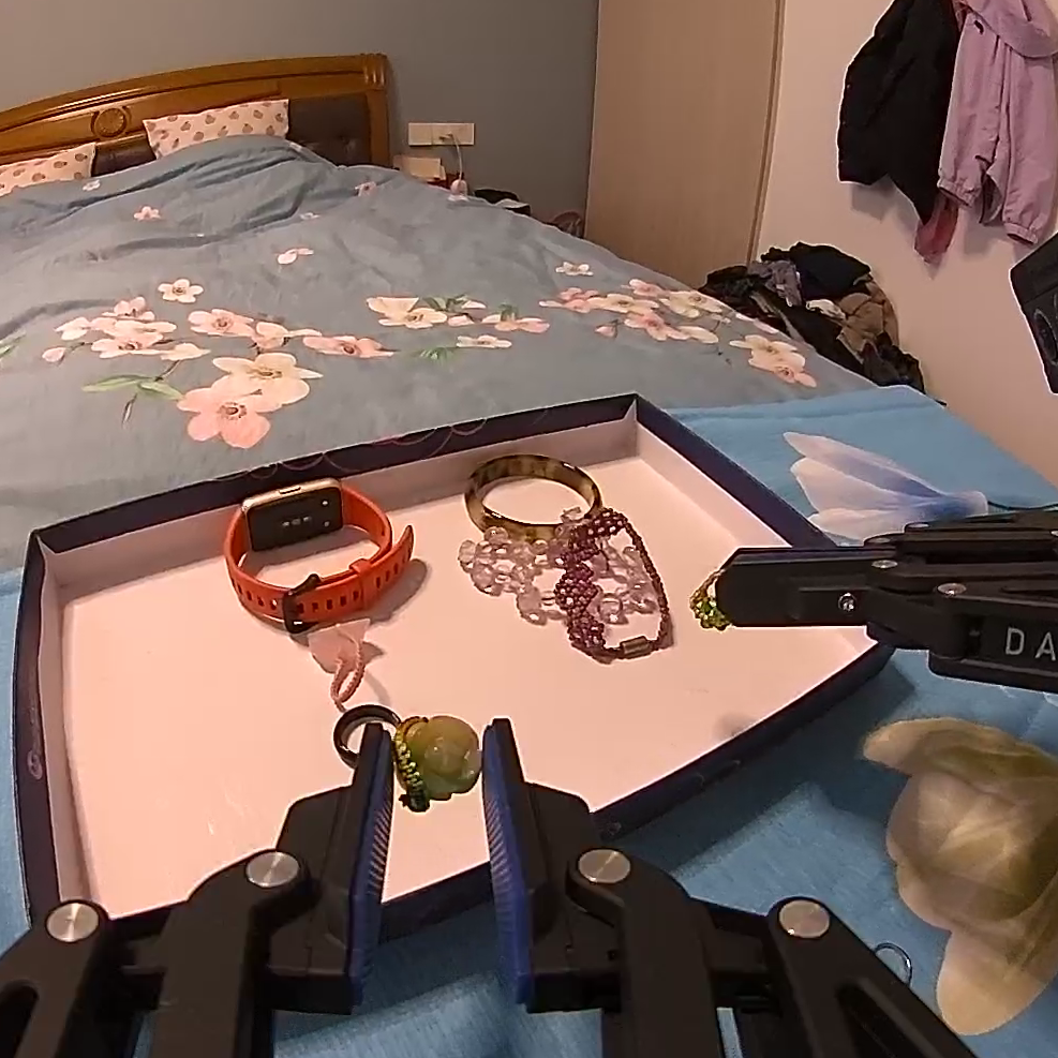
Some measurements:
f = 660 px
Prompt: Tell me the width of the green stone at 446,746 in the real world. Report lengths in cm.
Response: Somewhere near 1.3 centimetres.

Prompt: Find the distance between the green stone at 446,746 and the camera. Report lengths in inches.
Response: Maybe 4.9 inches.

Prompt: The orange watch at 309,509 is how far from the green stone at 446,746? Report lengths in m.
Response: roughly 0.164 metres

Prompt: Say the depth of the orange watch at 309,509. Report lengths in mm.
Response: Its depth is about 267 millimetres.

